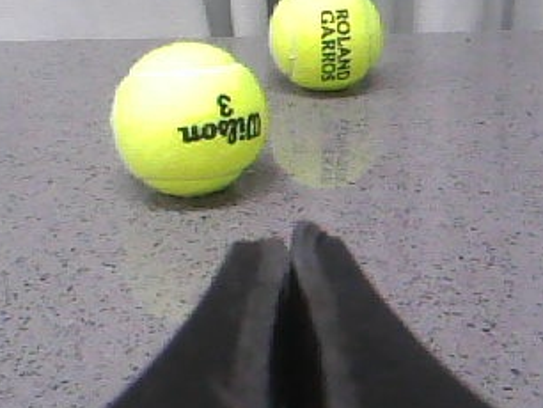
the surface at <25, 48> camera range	63.7 centimeters
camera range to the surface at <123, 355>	29.2 centimeters
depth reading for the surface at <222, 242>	36.0 centimeters
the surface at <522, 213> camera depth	37.7 centimeters
